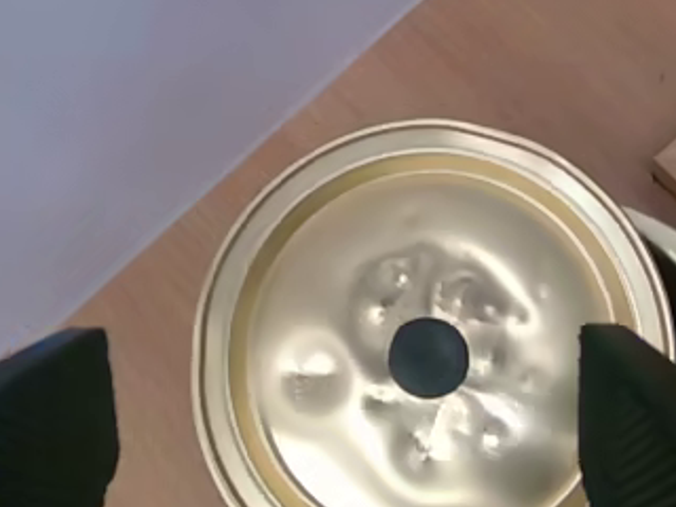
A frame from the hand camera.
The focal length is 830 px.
Which is at less depth: pixel (254, 119) or the lid located at (377, 307)?
[1] the lid located at (377, 307)
[2] pixel (254, 119)

[1]

Need to know the nearer one: pixel (353, 406) or pixel (117, 127).
[1] pixel (353, 406)
[2] pixel (117, 127)

[1]

How far back from the lens is pixel (410, 256)?
[1] 8 cm
[2] 15 cm
[3] 30 cm
[4] 61 cm

[3]

I need the actual distance from pixel (279, 229) to the lid located at (377, 307), not the on-screen one.
[1] 5 cm
[2] 2 cm
[3] 1 cm

[1]

Report the point-to-point distance between pixel (117, 127) and pixel (254, 119).
[1] 8 cm
[2] 12 cm
[3] 17 cm

[1]

At what distance from the camera does pixel (398, 358) appear?
[1] 138 cm
[2] 49 cm
[3] 29 cm
[4] 82 cm

[3]

What depth does the camera see pixel (279, 229) at?
[1] 43 cm
[2] 22 cm
[3] 61 cm
[4] 31 cm

[4]

